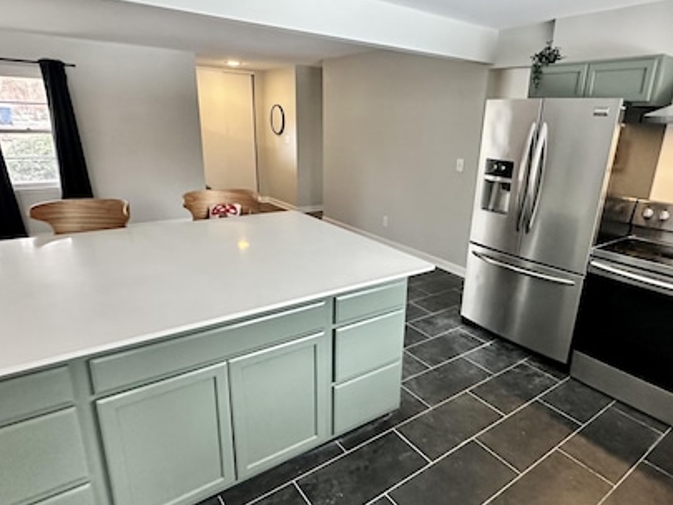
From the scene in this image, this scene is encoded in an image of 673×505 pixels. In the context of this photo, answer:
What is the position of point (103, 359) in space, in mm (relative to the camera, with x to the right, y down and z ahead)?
(-737, 343, 1407)

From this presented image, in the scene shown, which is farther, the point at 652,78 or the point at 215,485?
the point at 652,78

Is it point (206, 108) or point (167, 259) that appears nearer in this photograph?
point (167, 259)

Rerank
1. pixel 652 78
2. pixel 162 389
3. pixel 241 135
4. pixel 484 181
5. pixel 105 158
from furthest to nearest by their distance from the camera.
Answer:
pixel 241 135 → pixel 105 158 → pixel 484 181 → pixel 652 78 → pixel 162 389

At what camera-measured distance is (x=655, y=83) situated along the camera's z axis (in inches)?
93.1

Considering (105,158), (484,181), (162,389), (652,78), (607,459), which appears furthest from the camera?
(105,158)

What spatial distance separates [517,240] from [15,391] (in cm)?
276

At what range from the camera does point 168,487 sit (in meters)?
1.66

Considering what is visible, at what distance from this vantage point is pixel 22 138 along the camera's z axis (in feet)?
16.6

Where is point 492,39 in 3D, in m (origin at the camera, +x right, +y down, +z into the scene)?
(1.43, -1.94, 3.63)

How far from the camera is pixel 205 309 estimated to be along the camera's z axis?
1.55 metres

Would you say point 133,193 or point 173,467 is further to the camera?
point 133,193

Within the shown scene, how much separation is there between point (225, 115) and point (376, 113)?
3891mm

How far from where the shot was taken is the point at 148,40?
4917mm

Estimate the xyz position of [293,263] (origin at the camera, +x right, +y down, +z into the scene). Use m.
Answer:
(-0.20, 0.05, 2.04)

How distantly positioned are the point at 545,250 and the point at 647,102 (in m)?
1.08

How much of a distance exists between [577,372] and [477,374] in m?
0.65

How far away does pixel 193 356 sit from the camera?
1571 mm

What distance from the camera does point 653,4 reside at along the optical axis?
2.58 metres

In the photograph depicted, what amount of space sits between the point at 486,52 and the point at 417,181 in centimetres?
149

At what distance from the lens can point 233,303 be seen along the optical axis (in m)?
1.60

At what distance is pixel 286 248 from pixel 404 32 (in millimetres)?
2028

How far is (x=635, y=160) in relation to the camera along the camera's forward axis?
2563 millimetres
